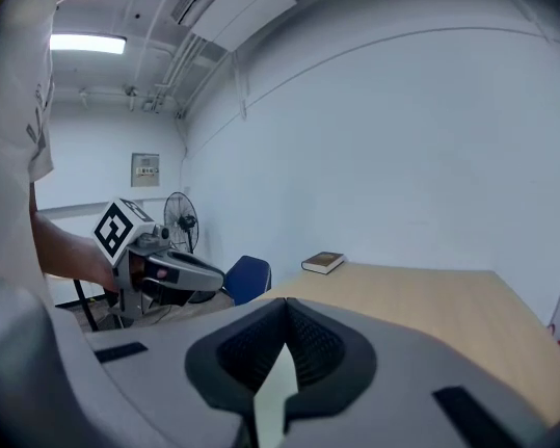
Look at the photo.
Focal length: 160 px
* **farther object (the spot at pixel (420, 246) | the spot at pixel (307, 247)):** The spot at pixel (307, 247).
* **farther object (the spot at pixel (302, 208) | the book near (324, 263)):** The spot at pixel (302, 208).
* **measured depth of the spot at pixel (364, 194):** 78.3 cm.
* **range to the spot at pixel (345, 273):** 72.6 cm.
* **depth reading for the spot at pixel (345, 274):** 71.3 cm.
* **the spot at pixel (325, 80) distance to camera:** 81.0 cm.
